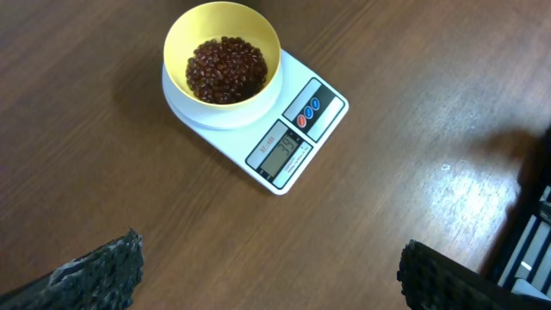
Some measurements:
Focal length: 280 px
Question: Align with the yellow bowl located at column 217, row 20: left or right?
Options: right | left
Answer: left

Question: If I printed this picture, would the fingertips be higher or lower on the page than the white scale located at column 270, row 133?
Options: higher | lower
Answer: lower

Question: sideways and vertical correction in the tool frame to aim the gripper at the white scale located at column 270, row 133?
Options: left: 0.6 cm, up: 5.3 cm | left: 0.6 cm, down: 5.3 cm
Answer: left: 0.6 cm, down: 5.3 cm

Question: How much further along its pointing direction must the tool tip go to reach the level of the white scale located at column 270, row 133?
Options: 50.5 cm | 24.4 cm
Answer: 24.4 cm

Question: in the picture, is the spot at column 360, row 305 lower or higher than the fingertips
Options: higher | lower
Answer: lower

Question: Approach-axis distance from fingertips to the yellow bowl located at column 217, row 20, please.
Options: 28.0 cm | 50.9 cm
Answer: 28.0 cm

